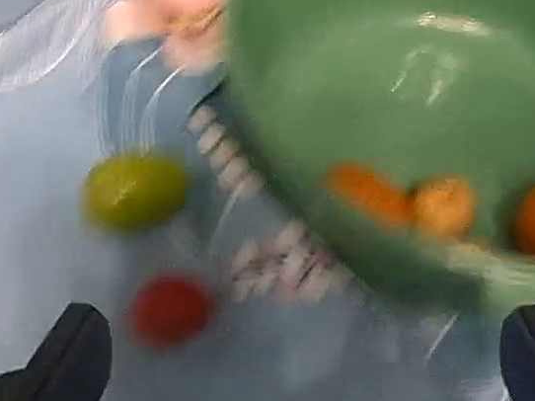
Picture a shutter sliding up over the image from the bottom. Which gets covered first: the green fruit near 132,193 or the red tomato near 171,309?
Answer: the red tomato
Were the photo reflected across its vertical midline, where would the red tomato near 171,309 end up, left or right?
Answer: right
